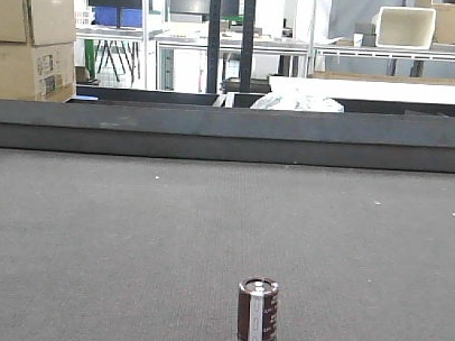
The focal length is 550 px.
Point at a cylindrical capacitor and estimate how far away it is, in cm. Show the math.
Pixel: (257, 292)
Edges: (239, 309), (276, 310)
Apparent size = sqrt((276 - 239)^2 + (310 - 309)^2) = 37 px
Actual size ≈ 2.7 cm
Depth = focal length * actual size / apparent size = 550 * 2.7 / 37 = 40.1 cm
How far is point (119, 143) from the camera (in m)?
0.879
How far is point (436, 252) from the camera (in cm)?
57.6
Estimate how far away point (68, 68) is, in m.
1.123
